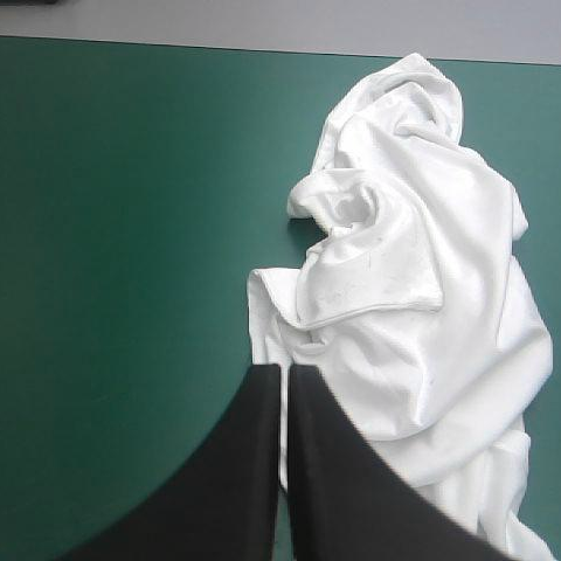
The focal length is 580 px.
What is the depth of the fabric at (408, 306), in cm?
44.8
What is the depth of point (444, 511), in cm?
36.9
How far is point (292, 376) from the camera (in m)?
0.112
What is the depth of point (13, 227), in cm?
53.3
